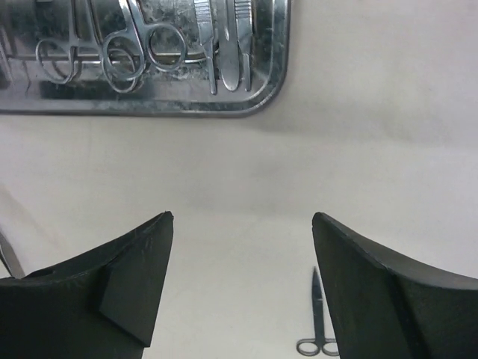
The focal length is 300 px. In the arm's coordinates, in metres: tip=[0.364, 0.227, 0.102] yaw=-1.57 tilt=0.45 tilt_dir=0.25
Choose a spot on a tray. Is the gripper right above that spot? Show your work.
Tray: at (180, 93)
Spot straight below the gripper: (256, 161)
Offset right in the picture ≈ -0.052 m
Offset up in the picture ≈ 0.050 m
Picture right, in the arm's axes = (cos(yaw), sin(yaw)) = (cos(-1.57), sin(-1.57)) = (0.001, -1.000)
Picture up, in the arm's axes = (-sin(yaw), cos(yaw)) = (1.000, 0.001)
Move = offset right × picture right + offset up × picture up = -0.052 × (0.001, -1.000) + 0.050 × (1.000, 0.001) = (0.050, 0.052) m
Target = tip + move = (0.364, 0.227) + (0.050, 0.052) = (0.414, 0.279) m
Distance to move = √(0.050² + 0.052²) = 0.072 m
Lined up (within 0.02 m)? 0.072 ≥ 0.02, so no
